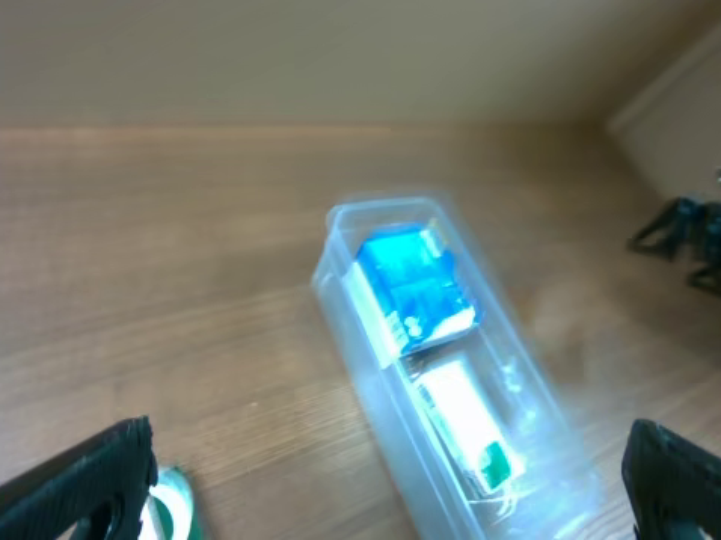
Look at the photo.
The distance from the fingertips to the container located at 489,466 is thirty-eight centimetres.
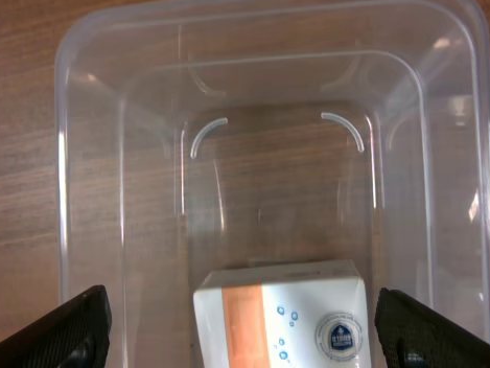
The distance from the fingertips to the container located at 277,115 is thirteen centimetres.
